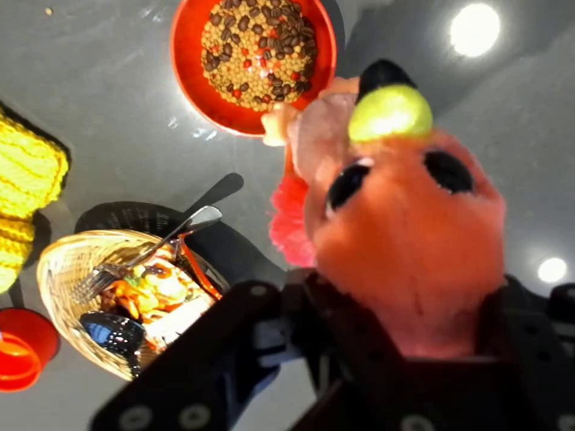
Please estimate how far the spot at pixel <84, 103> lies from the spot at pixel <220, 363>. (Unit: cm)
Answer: 42.8 cm
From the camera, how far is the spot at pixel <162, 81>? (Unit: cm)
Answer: 44.1 cm
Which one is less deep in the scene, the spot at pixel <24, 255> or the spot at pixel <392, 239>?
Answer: the spot at pixel <392, 239>
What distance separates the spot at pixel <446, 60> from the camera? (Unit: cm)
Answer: 43.1 cm
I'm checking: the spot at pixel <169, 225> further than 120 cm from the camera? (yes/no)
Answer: no
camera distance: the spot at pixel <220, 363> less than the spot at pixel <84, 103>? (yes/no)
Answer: yes
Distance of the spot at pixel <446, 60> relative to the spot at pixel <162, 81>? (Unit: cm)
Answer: 28.3 cm
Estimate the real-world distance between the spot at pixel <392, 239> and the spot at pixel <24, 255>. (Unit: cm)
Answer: 46.2 cm
